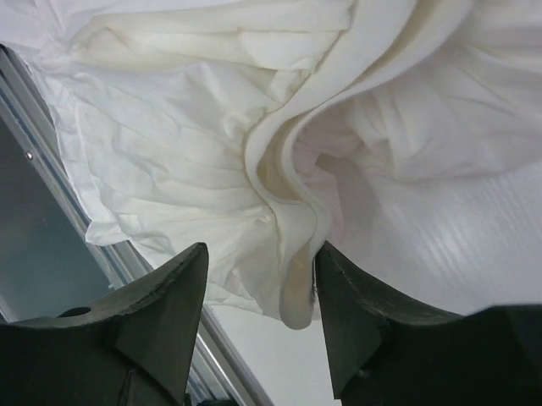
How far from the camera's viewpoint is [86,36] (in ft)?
0.635

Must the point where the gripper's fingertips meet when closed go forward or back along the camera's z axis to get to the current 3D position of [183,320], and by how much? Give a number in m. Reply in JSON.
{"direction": "back", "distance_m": 0.044}

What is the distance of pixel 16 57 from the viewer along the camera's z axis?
0.990 ft

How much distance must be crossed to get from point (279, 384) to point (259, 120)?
230 millimetres

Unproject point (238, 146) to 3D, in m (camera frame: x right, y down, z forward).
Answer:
(-0.016, -0.027, 0.156)

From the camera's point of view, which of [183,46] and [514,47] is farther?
[183,46]

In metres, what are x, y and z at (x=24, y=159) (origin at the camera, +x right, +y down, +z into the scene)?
(-0.276, -0.051, 0.368)

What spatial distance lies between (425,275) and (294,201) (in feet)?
0.271

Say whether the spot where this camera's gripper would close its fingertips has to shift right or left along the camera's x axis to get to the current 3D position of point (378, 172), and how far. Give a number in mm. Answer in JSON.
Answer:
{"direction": "right", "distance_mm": 58}

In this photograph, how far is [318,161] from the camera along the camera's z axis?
0.179 m

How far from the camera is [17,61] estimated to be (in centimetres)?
30.3

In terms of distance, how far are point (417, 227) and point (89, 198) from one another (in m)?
0.258

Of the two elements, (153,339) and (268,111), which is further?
(268,111)

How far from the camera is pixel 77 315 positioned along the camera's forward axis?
0.072 meters

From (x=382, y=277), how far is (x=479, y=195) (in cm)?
6.8

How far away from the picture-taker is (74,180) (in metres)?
0.286

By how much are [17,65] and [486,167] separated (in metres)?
0.383

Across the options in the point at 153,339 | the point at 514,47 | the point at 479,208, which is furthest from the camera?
the point at 479,208

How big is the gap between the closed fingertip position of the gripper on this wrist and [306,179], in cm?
4.1

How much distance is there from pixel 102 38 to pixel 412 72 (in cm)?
17.3

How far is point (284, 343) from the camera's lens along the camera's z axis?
0.257m

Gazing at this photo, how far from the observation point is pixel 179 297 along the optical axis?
101mm

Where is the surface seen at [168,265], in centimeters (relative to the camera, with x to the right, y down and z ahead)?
(-3.5, 2.0, 11.3)

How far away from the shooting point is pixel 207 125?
0.155 metres

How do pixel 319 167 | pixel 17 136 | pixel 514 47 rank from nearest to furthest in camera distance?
pixel 514 47
pixel 319 167
pixel 17 136

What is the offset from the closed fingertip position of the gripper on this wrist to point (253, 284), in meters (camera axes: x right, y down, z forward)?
(-0.005, 0.023, 0.029)
